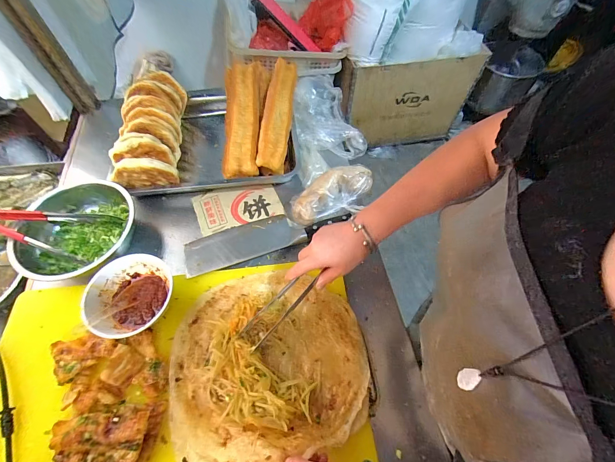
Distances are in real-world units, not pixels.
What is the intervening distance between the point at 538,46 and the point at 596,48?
685 mm

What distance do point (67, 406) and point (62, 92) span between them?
25.41 inches

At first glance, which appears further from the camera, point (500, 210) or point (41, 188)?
point (41, 188)

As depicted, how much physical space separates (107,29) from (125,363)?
1057 mm

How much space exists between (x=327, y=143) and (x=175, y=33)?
1.235m

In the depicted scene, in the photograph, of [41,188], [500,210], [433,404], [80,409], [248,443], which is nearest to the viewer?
[500,210]

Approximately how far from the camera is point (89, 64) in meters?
0.729

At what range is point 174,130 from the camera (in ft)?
2.040

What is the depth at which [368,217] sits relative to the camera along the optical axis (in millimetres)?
402

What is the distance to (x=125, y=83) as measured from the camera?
1.489 m

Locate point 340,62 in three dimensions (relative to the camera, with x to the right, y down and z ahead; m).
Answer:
(0.150, -0.759, 1.311)

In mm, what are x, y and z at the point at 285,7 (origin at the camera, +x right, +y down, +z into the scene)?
(-101, -1031, 1342)

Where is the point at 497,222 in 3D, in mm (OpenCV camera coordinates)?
(156, -7, 239)

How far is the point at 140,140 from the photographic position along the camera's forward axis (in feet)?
1.846

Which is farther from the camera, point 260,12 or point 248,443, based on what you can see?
point 260,12

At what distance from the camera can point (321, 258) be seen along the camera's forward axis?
0.410 m

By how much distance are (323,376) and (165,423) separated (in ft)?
0.760

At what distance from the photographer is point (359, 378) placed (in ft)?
1.415

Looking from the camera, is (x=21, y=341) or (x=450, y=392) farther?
(x=21, y=341)

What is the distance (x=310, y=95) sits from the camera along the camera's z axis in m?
0.738

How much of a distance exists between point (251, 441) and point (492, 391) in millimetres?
292

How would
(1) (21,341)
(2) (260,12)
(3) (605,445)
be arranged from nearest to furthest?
(3) (605,445), (1) (21,341), (2) (260,12)

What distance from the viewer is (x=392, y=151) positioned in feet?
5.773
